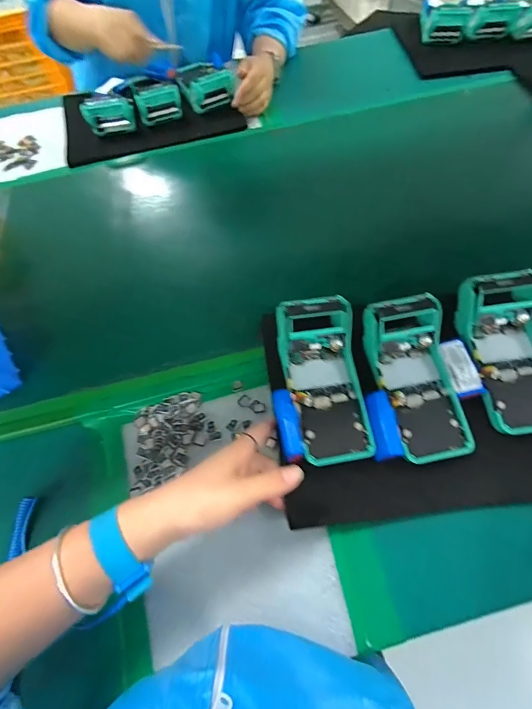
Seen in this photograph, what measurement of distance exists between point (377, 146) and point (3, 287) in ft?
2.583

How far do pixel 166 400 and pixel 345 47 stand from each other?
3.012 feet

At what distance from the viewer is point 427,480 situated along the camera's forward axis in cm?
36.8

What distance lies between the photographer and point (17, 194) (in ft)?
1.894

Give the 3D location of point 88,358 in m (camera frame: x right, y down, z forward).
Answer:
(-0.355, 0.008, 0.698)

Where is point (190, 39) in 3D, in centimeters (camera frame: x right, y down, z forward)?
(-16.1, -67.1, 74.5)

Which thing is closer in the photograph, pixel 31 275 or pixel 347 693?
pixel 347 693

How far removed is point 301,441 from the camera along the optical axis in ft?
1.157

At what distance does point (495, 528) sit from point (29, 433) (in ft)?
1.732

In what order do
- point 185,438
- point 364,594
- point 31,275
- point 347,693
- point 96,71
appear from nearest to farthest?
point 347,693 → point 364,594 → point 185,438 → point 31,275 → point 96,71

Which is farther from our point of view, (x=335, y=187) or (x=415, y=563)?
(x=335, y=187)

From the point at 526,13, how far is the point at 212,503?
3.536 ft

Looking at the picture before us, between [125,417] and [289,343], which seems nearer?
[289,343]

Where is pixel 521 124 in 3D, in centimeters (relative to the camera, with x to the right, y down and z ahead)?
(48.1, -43.2, 65.6)

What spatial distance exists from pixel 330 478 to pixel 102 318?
570 mm

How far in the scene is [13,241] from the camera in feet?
1.821

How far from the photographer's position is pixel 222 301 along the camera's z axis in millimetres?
917

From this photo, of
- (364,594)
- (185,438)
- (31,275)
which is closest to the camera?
(364,594)

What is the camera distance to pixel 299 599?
1.085ft

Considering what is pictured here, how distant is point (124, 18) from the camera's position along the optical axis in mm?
615

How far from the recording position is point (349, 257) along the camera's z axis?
0.938 m

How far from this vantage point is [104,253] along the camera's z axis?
0.682 metres

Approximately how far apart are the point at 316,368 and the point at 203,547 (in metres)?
0.226
